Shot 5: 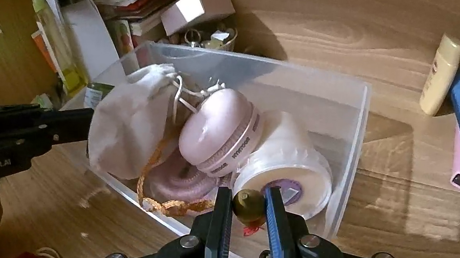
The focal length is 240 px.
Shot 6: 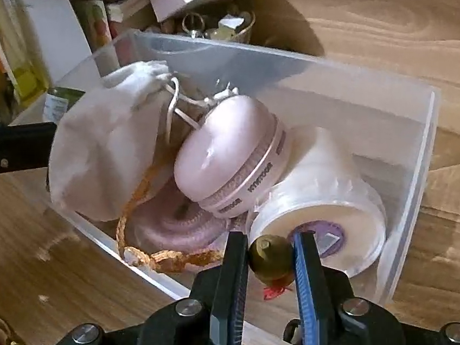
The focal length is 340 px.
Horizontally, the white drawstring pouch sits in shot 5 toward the left.
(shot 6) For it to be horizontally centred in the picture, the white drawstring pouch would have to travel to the right.
